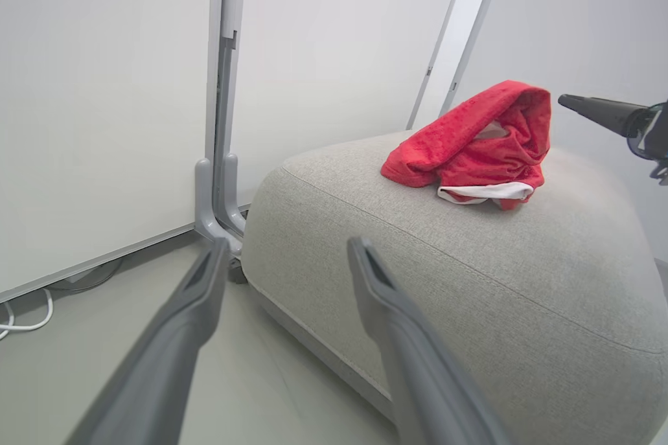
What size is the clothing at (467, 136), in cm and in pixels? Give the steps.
True span ≈ 13.8 cm
Edges: (459, 203), (473, 96)
Span in pixels = √((473 - 459)² + (203 - 96)²) = 108 px
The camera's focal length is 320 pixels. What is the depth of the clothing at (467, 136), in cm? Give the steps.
Distance = focal length · true span / span in pixels = 320 · 13.8 / 108 = 40.9 cm
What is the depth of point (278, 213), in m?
0.490
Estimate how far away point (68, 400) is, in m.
0.463
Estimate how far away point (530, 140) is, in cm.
37.5
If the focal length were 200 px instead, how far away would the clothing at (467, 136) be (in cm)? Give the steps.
Distance = focal length · true span / span in pixels = 200 · 13.8 / 108 = 25.6 cm
